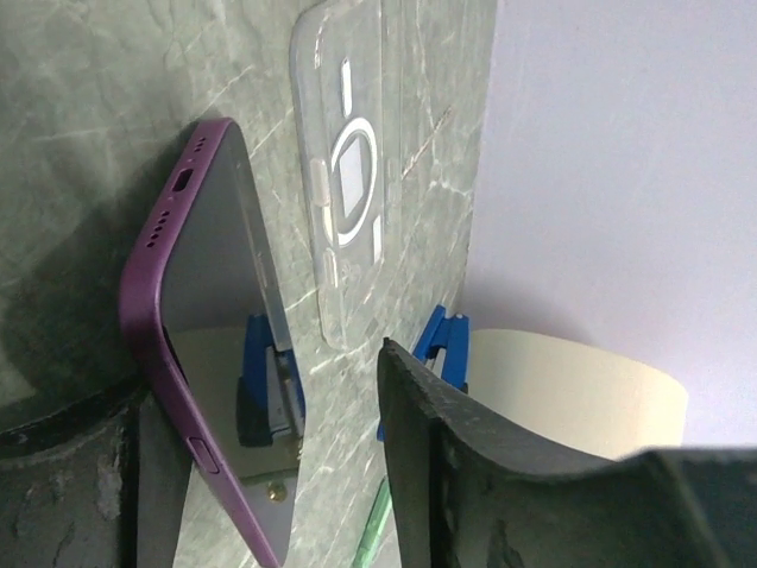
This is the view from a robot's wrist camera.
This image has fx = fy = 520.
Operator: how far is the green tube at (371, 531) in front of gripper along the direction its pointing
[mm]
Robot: 39
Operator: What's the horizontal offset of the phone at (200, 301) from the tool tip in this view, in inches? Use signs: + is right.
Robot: -0.7
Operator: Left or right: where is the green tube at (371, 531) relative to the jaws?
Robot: right
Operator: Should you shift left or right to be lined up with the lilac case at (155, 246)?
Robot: left
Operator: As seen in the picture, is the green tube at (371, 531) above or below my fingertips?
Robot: below
